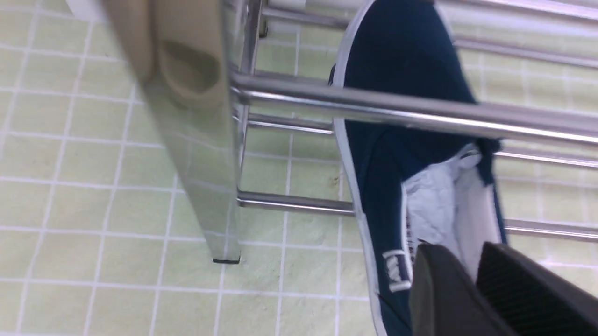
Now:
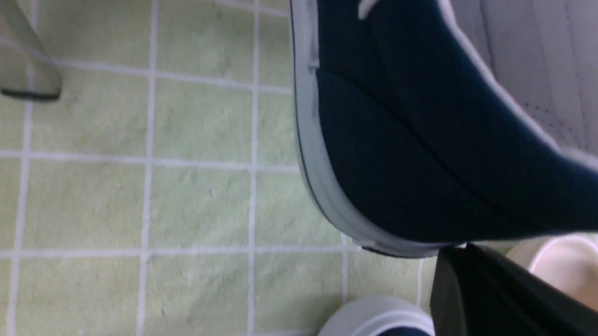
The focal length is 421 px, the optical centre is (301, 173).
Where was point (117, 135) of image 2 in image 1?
[265, 280]
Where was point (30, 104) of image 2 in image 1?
[224, 265]
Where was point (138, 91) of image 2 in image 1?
[275, 255]
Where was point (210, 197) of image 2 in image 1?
[312, 316]
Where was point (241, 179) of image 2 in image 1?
[330, 304]
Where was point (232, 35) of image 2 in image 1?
[326, 220]
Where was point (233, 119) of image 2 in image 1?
[326, 269]
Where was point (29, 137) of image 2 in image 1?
[223, 282]
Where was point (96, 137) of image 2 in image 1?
[254, 281]
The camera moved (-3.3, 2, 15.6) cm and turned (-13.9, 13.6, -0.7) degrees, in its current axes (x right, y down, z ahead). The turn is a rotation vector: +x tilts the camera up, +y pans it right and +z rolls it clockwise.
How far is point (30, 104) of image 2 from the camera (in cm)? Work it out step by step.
Same point in image 1: (224, 265)
Lens distortion: small
With the camera's turn undone = (224, 265) rotated by (13.9, -13.6, 0.7) degrees = (116, 162)
Disparity in x = 116 − 30 = 86 px
Pixels from centre = 116 − 301 = -185 px
Depth = (focal length × move right − pixels from centre × move ahead) ÷ disparity = (421 × (-3.3) − (-185) × 15.6) ÷ 86 = (-1389.3 − (-2886)) ÷ 86 = 1496.7 ÷ 86 = 17.4 cm
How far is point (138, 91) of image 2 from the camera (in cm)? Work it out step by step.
Same point in image 1: (275, 255)
Lens distortion: small
With the camera's turn undone = (275, 255) rotated by (13.9, -13.6, 0.7) degrees = (172, 152)
Disparity in y = 152 − 91 = 61 px
Pixels from centre = 152 − 173 = -21 px
Depth = (focal length × move down − pixels from centre × move ahead) ÷ disparity = (421 × 2 − (-21) × 15.6) ÷ 61 = (842 − (-327.6)) ÷ 61 = 1169.6 ÷ 61 = 19.2 cm
